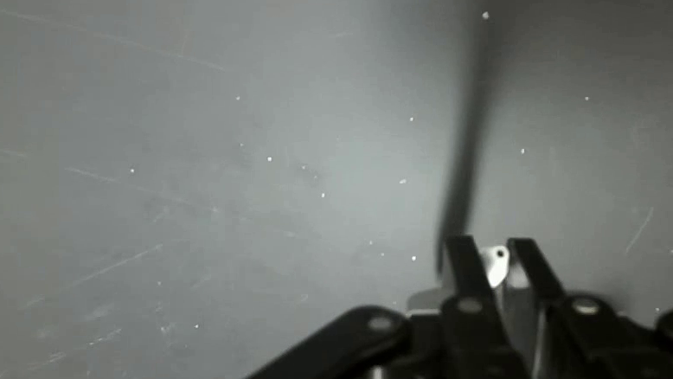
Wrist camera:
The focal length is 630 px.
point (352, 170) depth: 28.7 centimeters
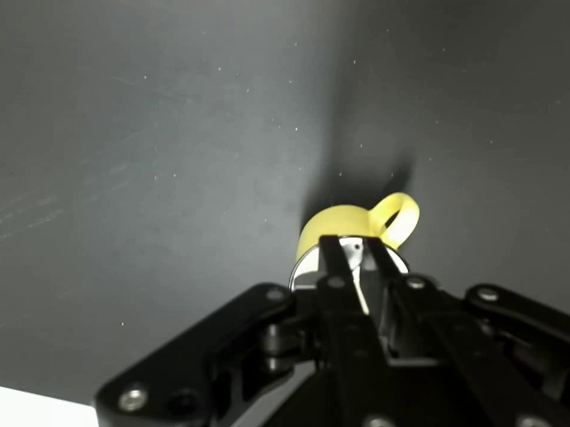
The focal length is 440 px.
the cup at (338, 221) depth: 35.1 centimeters
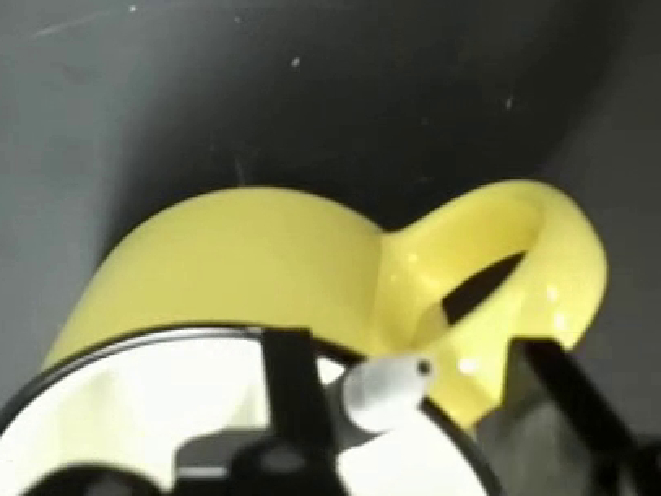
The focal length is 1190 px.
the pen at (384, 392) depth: 16.6 centimeters
